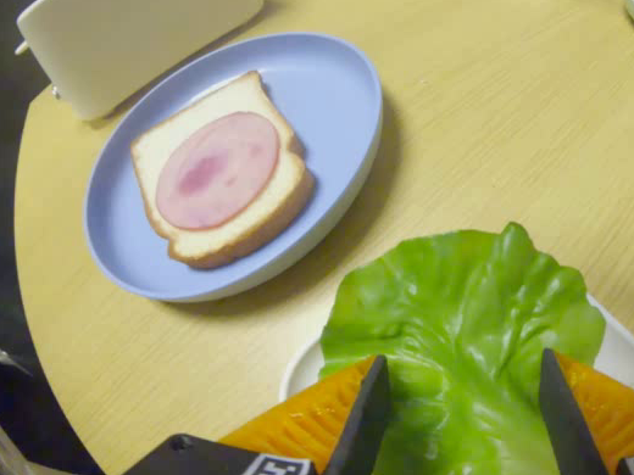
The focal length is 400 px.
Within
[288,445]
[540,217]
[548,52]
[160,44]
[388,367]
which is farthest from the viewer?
[160,44]

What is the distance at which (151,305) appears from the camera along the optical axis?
0.762 feet

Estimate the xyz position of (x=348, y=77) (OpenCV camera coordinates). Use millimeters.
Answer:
(13, -117, 240)

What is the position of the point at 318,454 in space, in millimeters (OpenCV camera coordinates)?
(-6, 64, 91)

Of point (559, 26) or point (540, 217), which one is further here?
point (559, 26)

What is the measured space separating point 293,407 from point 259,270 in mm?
73

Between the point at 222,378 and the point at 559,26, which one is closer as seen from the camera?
the point at 222,378

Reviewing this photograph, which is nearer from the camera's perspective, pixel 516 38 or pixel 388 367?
pixel 388 367

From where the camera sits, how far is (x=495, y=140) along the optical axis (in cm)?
20.8

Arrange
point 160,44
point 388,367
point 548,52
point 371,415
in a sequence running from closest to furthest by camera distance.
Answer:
point 371,415, point 388,367, point 548,52, point 160,44

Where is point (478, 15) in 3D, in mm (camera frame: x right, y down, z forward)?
(119, -219, 270)

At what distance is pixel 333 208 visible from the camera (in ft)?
0.594

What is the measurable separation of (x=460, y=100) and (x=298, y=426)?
228 mm

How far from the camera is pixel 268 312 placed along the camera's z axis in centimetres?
20.3

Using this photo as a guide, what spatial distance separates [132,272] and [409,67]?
239mm

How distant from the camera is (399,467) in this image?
0.127 meters

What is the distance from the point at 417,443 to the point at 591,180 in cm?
17.6

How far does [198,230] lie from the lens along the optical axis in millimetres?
206

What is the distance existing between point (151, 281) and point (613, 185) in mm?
260

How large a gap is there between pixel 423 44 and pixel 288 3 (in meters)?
0.200

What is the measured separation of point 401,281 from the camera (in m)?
0.154

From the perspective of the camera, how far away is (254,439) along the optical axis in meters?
0.101

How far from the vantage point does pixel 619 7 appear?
226 mm
